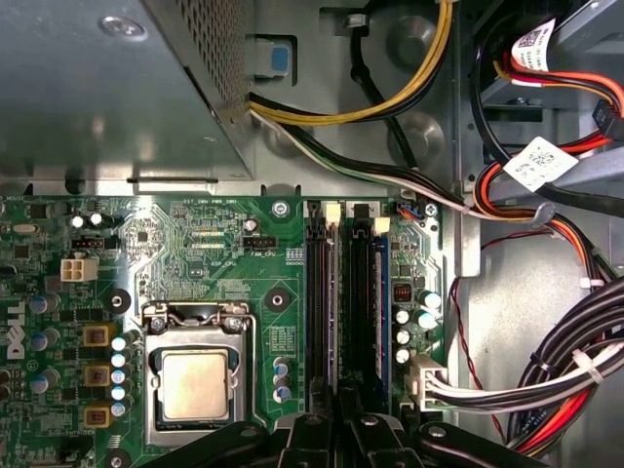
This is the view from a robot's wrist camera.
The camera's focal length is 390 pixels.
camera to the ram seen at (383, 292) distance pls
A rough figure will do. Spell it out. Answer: six inches
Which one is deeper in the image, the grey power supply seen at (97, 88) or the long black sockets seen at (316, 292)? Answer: the long black sockets
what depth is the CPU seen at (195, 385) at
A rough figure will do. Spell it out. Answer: seven inches
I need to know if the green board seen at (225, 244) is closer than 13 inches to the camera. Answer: yep
